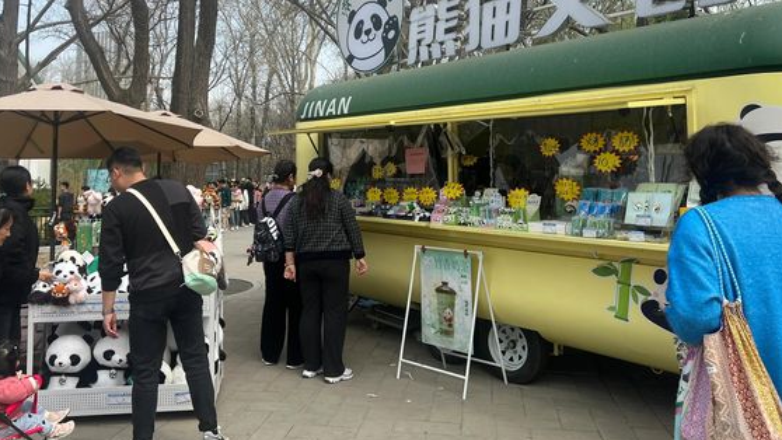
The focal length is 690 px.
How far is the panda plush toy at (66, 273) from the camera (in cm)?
482.4
